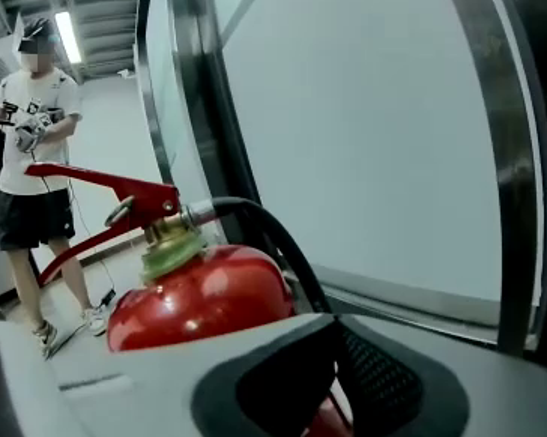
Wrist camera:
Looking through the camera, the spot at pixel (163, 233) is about 14.9 centimeters away.
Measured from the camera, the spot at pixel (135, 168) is 377.7 centimeters away.
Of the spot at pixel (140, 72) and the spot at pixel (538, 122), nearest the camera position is the spot at pixel (538, 122).
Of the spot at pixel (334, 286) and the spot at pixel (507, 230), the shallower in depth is the spot at pixel (507, 230).
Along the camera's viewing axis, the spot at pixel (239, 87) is 55.3 centimeters out.
